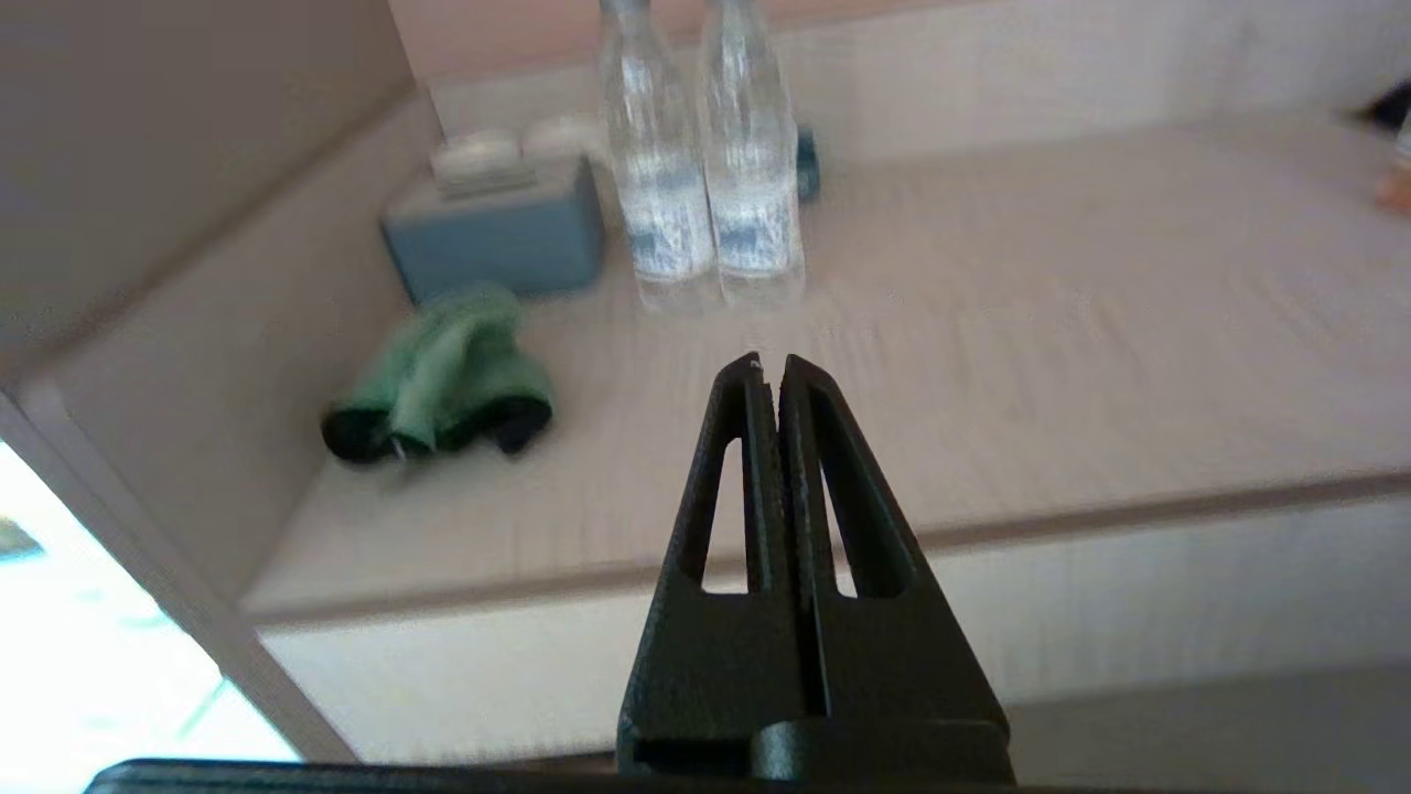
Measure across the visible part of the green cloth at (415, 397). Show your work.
Real span ≈ 13.2 cm
Opposite edges: (323, 431), (529, 357)
Span in pixels = sqrt((529 - 323)^2 + (431 - 357)^2) = 219 px
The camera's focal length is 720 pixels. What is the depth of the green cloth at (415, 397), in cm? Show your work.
Distance = focal length * real span / span in pixels = 720 * 13.2 / 219 = 43.4 cm
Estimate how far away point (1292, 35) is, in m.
0.711
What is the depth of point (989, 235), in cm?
59.9
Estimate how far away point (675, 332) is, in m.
0.542
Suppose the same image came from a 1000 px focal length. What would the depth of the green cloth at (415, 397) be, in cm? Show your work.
Distance = focal length * real span / span in pixels = 1000 * 13.2 / 219 = 60.3 cm
